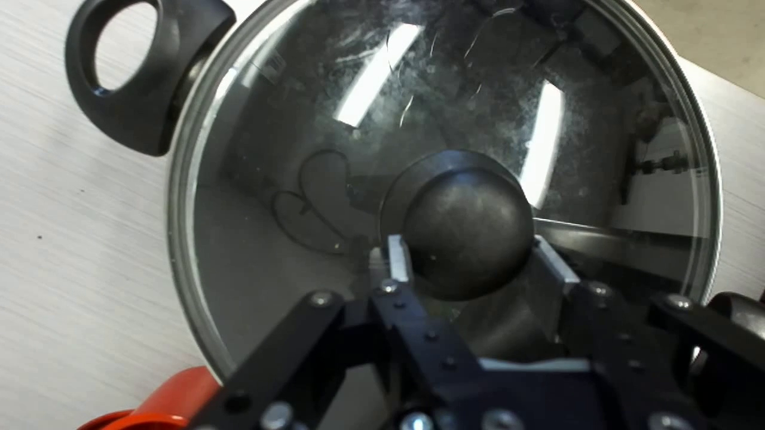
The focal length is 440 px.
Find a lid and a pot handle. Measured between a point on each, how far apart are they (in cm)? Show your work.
Lid: pixel (397, 115), depth ≈ 19.6 cm
Pot handle: pixel (134, 111), depth ≈ 19.6 cm
Offset in the image plane ≈ 11.7 cm
Depth offset = 19.6 − 19.6 = 0.0 cm
Distance = √(offset in the image plane² + depth offset²) = √(11.7² + 0.0²) = 11.7 cm
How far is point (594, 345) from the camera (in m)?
0.098
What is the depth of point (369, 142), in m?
0.197
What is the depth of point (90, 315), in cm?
30.6
